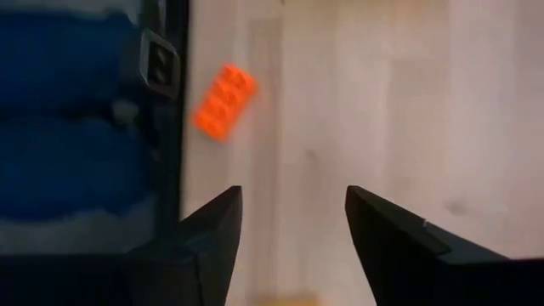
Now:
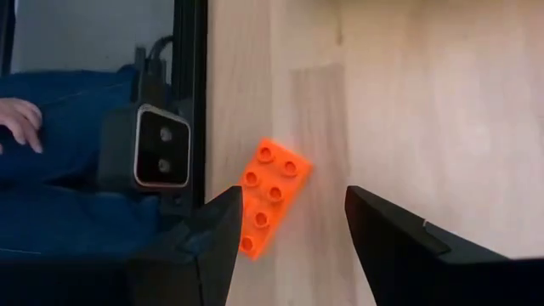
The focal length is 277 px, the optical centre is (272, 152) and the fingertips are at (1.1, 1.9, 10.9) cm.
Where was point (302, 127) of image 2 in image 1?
[253, 59]
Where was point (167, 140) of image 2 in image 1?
[162, 61]
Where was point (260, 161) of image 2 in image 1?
[223, 76]
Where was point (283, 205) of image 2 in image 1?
[237, 106]
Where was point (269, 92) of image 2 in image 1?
[233, 33]
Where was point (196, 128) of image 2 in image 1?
[181, 57]
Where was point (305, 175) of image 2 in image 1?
[252, 90]
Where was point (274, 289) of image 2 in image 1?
[228, 163]
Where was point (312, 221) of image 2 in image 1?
[255, 121]
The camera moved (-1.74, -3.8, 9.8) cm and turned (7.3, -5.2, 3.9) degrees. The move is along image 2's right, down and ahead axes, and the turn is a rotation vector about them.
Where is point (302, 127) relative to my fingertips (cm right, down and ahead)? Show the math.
Match in image 1: (253, 59)
Lens distortion: small
Corrected for the turn = (253, 59) rotated by (-7.3, 5.2, -3.9) degrees = (274, 98)
Parallax in y = 98 − 127 = -29 px
Pixels from centre = 98 − 152 = -54 px
Depth = (focal length × move down − pixels from centre × move ahead) / parallax = (277 × (-3.8) − (-54) × 9.8) / (-29) = (-1052.6 − (-529.2)) / (-29) = -523.4 / (-29) = 18.0 cm
Right of the camera = (x − centre x) × depth / focal length = (302 − 272) × 18.0 / 277 = 1.9 cm
Down from the camera = (y − centre y) × depth / focal length = (127 − 152) × 18.0 / 277 = -1.6 cm
From the fingertips = (right, down, depth) − fingertips = (1.9, -1.6, 18.0) − (1.1, 1.9, 10.9) = (0.8, -3.5, 7.1) cm
Between the fingers? no
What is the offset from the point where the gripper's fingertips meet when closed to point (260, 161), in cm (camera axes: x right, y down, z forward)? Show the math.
Match in image 1: (223, 76)
Lens distortion: small
Corrected for the turn = (223, 76) rotated by (-7.3, 5.2, -3.9) degrees = (246, 116)
Parallax in y = 116 − 161 = -45 px
Pixels from centre = 116 − 152 = -36 px
Depth = (focal length × move down − pixels from centre × move ahead) / parallax = (277 × (-3.8) − (-36) × 9.8) / (-45) = (-1052.6 − (-352.8)) / (-45) = -699.8 / (-45) = 15.6 cm
Right of the camera = (x − centre x) × depth / focal length = (260 − 272) × 15.6 / 277 = -0.7 cm
Down from the camera = (y − centre y) × depth / focal length = (161 − 152) × 15.6 / 277 = 0.5 cm
From the fingertips = (right, down, depth) − fingertips = (-0.7, 0.5, 15.6) − (1.1, 1.9, 10.9) = (-1.8, -1.4, 4.7) cm
Between the fingers? no
